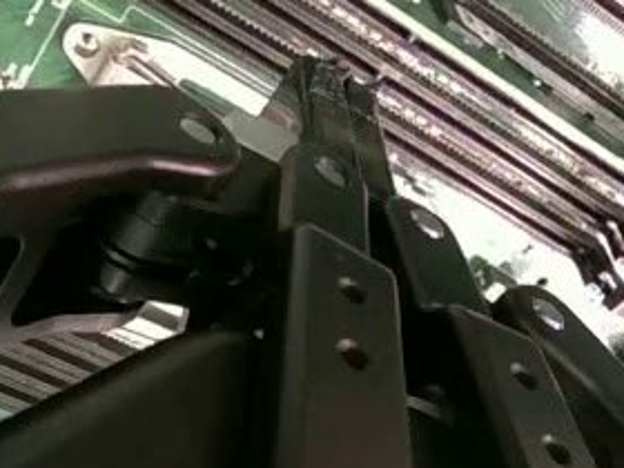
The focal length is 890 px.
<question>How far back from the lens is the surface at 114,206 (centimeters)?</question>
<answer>The surface at 114,206 sits about 10.7 cm away.</answer>
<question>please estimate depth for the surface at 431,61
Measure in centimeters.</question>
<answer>I'd say 18.6 cm.</answer>
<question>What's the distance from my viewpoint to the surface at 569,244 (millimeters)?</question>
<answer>It's 215 mm away.</answer>
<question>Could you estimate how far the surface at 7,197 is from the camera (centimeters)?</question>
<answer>Its depth is about 8.9 cm.</answer>
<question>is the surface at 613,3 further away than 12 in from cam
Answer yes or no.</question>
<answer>No</answer>
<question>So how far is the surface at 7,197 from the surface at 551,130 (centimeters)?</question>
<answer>My estimate is 13.7 cm.</answer>
